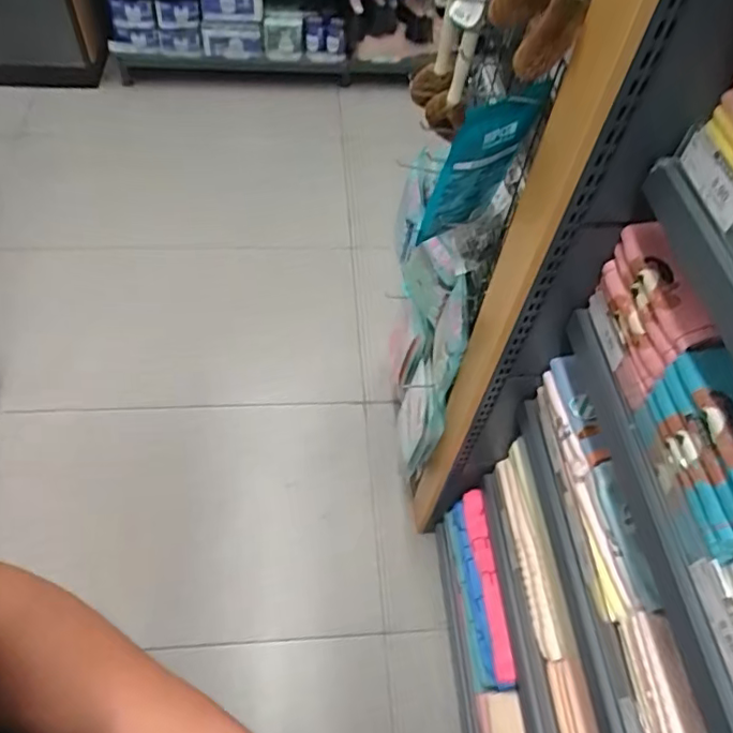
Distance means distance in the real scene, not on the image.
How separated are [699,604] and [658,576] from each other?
9.4cm

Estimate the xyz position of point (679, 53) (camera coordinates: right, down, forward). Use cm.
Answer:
(26.9, -26.9, 51.7)

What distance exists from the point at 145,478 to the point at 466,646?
95.0 centimetres

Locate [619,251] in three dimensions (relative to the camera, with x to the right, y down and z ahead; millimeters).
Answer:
(297, -135, 706)

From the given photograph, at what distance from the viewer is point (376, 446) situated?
1.715m

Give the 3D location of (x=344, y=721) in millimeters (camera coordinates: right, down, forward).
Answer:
(-51, 826, 1400)

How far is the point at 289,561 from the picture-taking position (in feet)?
5.373

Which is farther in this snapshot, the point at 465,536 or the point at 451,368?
the point at 465,536

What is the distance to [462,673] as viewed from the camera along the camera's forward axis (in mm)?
1293

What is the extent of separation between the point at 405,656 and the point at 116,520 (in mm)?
842

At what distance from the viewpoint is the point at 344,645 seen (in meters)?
1.442

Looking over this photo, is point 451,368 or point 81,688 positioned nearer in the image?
point 81,688

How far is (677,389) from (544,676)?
25.09 inches

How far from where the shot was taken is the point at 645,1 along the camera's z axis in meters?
0.475

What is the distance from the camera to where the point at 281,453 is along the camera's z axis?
5.496ft

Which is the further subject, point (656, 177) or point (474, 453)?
point (474, 453)

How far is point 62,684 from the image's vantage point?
36.9 centimetres

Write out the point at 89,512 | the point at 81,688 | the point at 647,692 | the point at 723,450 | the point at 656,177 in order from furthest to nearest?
the point at 89,512 → the point at 647,692 → the point at 656,177 → the point at 723,450 → the point at 81,688

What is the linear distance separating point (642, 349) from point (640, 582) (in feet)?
0.898

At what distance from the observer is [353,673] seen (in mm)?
1428

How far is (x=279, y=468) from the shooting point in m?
1.660

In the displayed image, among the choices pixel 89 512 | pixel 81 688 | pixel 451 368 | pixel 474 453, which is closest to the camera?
pixel 81 688

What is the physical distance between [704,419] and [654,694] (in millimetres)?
333
